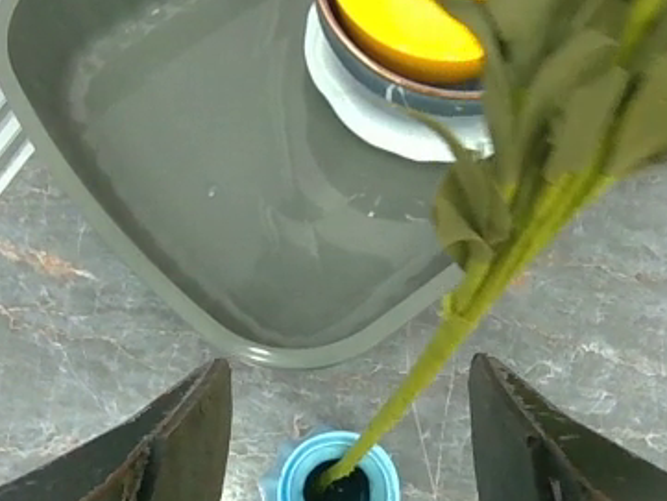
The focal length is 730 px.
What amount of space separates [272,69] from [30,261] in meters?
0.169

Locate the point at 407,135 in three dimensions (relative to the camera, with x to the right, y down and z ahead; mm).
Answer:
(39, -60, 381)

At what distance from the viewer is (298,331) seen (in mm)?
365

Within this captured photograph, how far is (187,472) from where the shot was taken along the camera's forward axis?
110 millimetres

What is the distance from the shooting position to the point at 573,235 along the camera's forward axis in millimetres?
393

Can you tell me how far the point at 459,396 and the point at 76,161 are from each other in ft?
0.736

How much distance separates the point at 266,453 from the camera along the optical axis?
34.6 cm

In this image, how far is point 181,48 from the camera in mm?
422

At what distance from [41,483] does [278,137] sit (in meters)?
0.332

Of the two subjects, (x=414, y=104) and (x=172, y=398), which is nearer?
(x=172, y=398)

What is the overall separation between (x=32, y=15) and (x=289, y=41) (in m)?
0.137

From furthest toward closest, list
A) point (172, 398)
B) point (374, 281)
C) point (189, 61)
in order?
point (189, 61) > point (374, 281) > point (172, 398)

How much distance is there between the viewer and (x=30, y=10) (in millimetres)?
365

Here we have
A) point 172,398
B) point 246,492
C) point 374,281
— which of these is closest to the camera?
point 172,398

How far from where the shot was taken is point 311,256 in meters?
0.381

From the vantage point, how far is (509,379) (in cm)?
12.9

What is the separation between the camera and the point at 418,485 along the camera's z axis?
34.3cm

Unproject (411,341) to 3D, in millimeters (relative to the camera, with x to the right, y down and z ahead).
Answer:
(40, 47, 368)

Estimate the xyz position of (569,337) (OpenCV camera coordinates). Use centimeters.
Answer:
(12.4, 4.5, 37.2)

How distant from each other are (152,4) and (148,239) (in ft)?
0.465

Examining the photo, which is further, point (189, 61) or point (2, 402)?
point (189, 61)

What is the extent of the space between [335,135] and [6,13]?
17.3 centimetres
